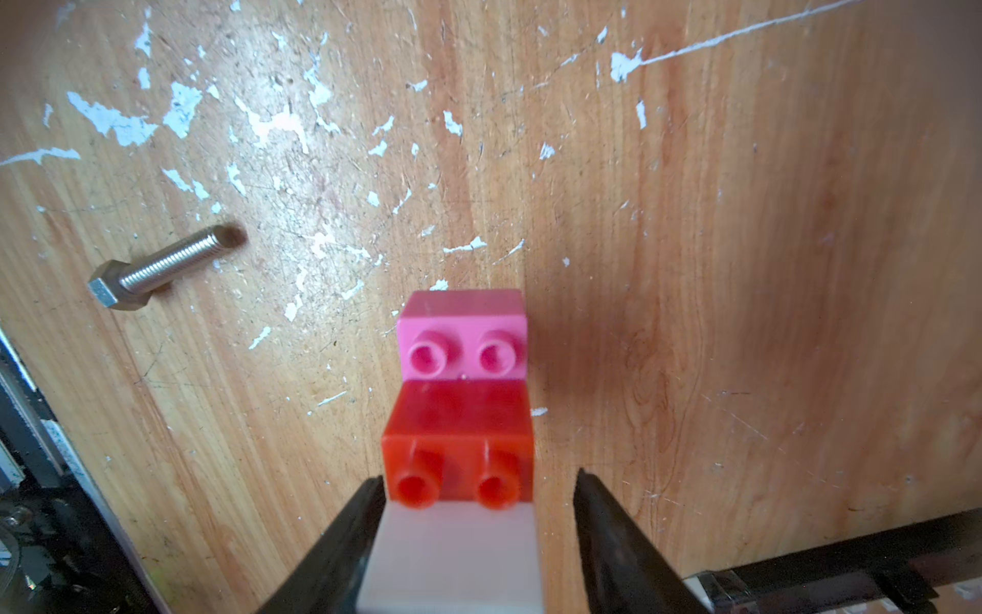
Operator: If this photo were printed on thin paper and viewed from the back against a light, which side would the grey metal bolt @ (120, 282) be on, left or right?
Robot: right
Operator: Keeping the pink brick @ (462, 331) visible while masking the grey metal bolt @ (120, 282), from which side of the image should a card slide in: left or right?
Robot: left
